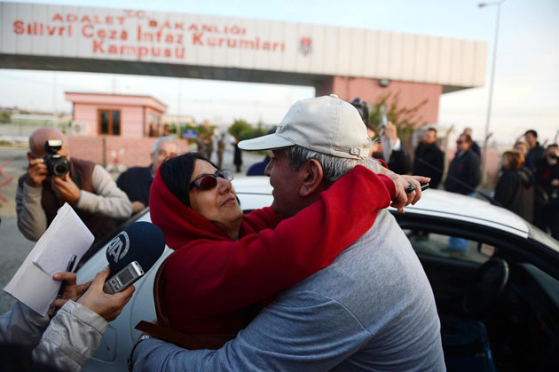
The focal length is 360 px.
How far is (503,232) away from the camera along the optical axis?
1.89 meters

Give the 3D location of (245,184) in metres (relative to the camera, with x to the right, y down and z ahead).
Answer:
(-0.23, -0.01, 2.43)

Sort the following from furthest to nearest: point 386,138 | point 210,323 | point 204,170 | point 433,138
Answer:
point 433,138
point 386,138
point 204,170
point 210,323

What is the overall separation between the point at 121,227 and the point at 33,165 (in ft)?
2.97

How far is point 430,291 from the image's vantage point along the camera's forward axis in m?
1.16

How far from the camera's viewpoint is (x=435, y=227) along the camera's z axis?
78.9 inches

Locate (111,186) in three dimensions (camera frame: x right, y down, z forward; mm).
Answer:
(-1486, 8, 3199)

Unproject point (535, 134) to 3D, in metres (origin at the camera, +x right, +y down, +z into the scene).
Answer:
(5.44, -1.09, 7.69)

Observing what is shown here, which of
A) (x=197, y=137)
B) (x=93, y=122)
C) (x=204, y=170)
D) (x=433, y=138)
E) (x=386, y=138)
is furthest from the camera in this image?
(x=93, y=122)

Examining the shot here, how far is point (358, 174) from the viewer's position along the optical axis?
1.11 meters

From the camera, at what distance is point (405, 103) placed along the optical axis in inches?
599

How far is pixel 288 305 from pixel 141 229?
529mm

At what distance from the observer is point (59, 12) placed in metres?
13.4

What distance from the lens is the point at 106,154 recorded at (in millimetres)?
17250

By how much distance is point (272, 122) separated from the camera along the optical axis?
216 feet

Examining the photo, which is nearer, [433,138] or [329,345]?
[329,345]

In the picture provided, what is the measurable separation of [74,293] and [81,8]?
15.4 m

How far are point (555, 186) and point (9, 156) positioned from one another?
22.9 metres

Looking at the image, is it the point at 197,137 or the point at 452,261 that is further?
the point at 197,137

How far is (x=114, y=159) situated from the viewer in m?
17.1

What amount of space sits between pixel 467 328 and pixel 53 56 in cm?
1598

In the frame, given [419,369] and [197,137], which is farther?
[197,137]

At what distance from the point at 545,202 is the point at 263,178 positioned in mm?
6118
